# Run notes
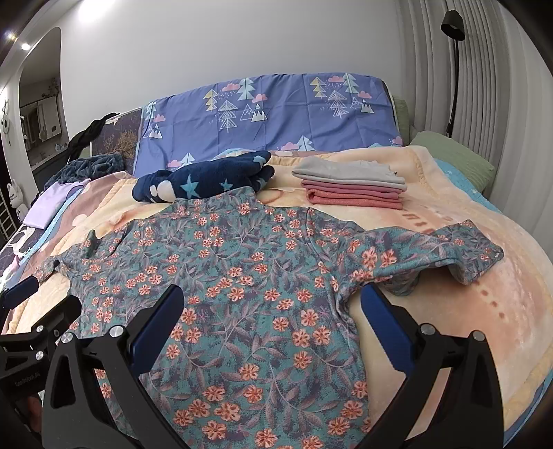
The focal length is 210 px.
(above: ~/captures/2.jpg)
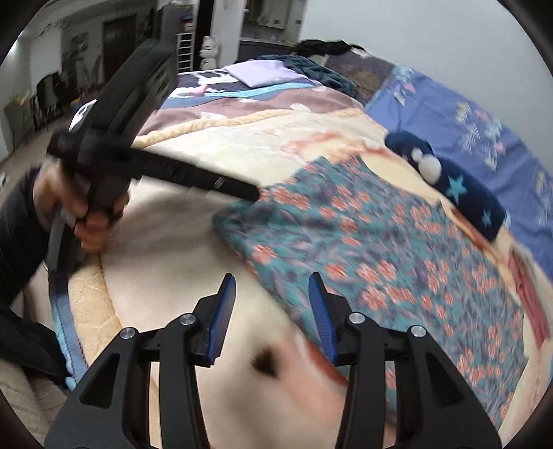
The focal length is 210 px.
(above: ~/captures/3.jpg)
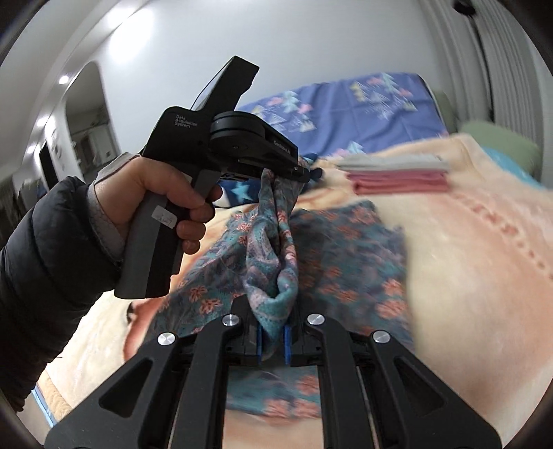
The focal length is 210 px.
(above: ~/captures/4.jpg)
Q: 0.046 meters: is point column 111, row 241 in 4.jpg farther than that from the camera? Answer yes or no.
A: Yes.
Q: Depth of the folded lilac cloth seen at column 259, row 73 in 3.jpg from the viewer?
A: 0.71 meters.
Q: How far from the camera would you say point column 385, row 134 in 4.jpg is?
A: 0.89 meters.
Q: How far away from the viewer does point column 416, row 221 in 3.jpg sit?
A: 0.25 meters.
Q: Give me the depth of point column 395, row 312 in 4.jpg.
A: 0.14 meters.
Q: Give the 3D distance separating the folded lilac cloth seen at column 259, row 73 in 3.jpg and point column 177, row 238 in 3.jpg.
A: 0.82 meters.
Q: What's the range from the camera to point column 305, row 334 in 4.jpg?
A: 0.08 meters.
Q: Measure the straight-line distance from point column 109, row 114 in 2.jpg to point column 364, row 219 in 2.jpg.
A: 1.62 meters.
